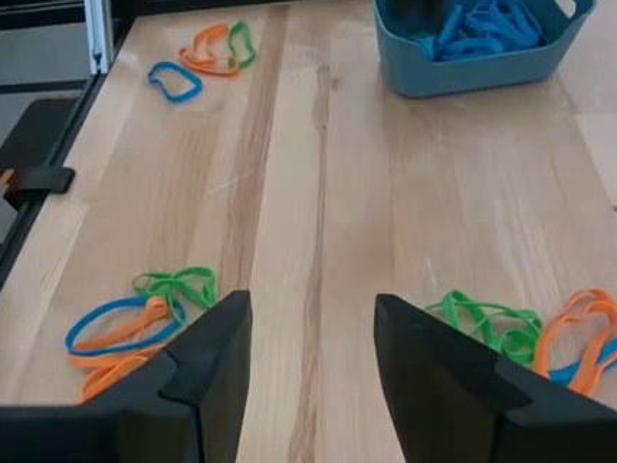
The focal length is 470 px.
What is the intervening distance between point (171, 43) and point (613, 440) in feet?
1.728

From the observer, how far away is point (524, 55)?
0.362 meters

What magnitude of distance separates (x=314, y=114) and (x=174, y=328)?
0.701ft

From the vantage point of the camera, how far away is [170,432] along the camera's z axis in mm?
45

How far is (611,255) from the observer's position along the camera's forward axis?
29.4cm

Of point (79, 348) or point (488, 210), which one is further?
point (488, 210)

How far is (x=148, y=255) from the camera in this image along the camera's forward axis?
325mm

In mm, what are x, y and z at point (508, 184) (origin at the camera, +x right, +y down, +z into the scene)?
(137, -32, 333)

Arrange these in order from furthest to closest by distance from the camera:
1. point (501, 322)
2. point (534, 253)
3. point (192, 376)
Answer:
point (534, 253)
point (501, 322)
point (192, 376)

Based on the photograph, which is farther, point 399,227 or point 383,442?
point 399,227

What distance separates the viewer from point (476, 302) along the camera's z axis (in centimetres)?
27.8

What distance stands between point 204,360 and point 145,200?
0.312 meters

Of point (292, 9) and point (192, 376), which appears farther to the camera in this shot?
point (292, 9)

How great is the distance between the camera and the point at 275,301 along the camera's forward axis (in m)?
0.295

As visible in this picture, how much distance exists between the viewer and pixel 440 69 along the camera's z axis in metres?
0.365

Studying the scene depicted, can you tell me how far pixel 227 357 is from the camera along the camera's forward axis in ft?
0.241

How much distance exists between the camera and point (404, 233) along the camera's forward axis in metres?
0.317

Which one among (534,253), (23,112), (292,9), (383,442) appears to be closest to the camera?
(383,442)

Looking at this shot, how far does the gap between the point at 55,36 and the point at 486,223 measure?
2.422 meters

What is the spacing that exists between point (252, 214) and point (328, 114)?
0.119 metres

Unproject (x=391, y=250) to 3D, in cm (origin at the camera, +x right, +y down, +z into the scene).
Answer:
(5.4, 1.3, 30.9)

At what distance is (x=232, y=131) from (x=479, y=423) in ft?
1.176

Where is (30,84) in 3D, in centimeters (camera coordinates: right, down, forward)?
(-119.3, -63.4, 190.0)
